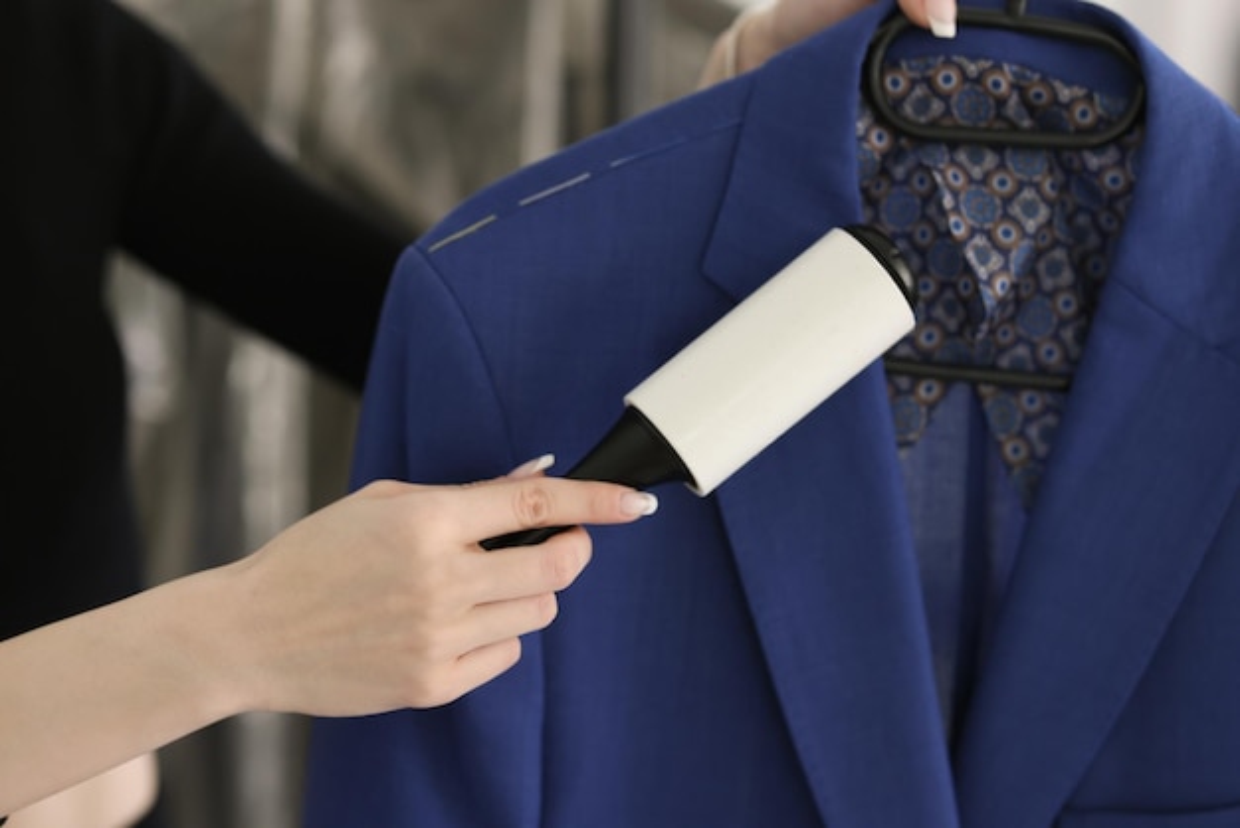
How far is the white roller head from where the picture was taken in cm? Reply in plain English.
Around 67.9 centimetres.
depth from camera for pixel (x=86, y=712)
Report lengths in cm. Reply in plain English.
64.6 centimetres.
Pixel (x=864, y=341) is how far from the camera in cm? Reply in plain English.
Roughly 68.5 centimetres from the viewpoint.
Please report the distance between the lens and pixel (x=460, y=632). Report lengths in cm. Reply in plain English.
It's about 65.0 centimetres away.
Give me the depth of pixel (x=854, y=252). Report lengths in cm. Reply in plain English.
The camera is 69.2 centimetres from pixel (x=854, y=252).
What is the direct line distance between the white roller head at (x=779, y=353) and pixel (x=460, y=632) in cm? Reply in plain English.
Just about 14.2 centimetres.
